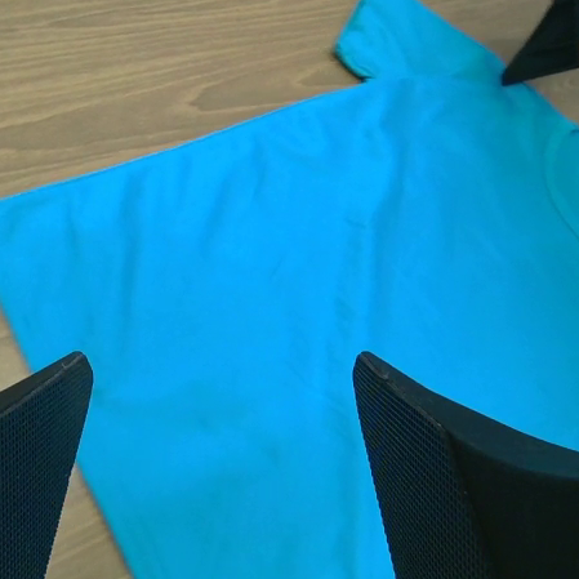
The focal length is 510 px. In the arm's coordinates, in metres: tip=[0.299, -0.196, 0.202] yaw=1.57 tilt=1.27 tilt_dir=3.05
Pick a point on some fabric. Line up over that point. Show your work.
Fabric: at (415, 217)
Going straight down, the gripper lands at: (150, 439)
Gap right in the image ≈ 0.212 m
Gap up in the image ≈ 0.189 m
Image right, in the arm's axes = (cos(yaw), sin(yaw)) = (cos(1.57), sin(1.57)) = (0.001, 1.000)
Image up, in the arm's axes = (-sin(yaw), cos(yaw)) = (-1.000, 0.001)
Move = gap right × image right + gap up × image up = 0.212 × (0.001, 1.000) + 0.189 × (-1.000, 0.001) = (-0.189, 0.212) m
Goal = tip + move = (0.299, -0.196) + (-0.189, 0.212) = (0.110, 0.016) m
Length of the move = √((-0.189)² + 0.212²) = 0.284 m
Lined up before moving (within 0.02 m)? 0.284 ≥ 0.02, so no
